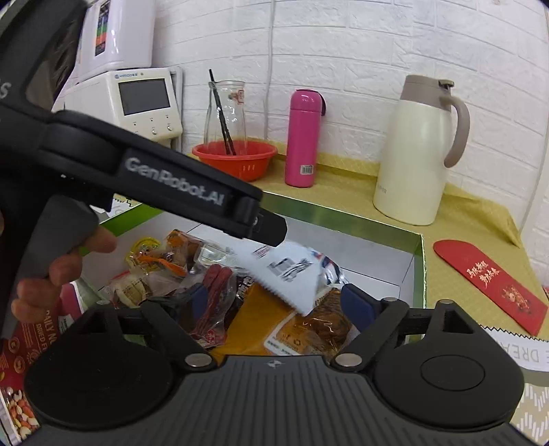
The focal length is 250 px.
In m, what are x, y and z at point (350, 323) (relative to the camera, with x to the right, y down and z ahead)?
(0.055, 0.074, 0.173)

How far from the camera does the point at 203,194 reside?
0.088 m

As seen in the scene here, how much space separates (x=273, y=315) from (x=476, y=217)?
1.593 ft

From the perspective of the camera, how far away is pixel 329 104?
1.655 ft

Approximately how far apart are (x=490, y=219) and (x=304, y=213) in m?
0.429

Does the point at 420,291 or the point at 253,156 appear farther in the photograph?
the point at 253,156

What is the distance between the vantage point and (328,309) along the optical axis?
0.588 ft

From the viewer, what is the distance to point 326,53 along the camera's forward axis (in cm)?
45.7

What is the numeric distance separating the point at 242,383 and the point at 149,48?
829 mm

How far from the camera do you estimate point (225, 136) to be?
0.512 m

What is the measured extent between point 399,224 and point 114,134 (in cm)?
43.5

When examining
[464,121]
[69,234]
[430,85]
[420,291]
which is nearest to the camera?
[69,234]

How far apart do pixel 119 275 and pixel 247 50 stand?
579 millimetres

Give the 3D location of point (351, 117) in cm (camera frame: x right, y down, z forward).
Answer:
(16.2, -22.4, 49.6)

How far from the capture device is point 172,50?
24.26 inches

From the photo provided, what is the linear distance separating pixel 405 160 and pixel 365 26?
305 mm

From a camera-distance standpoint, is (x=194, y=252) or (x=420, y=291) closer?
(x=420, y=291)

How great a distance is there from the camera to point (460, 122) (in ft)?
0.914

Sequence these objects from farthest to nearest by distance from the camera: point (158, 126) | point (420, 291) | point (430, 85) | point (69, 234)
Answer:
point (158, 126)
point (430, 85)
point (420, 291)
point (69, 234)

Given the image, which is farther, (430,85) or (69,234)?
(430,85)

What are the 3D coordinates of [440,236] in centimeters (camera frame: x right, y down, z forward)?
(28.3, 2.2, 37.4)

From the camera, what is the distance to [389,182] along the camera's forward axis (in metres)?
0.414

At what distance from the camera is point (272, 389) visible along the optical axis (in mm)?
47
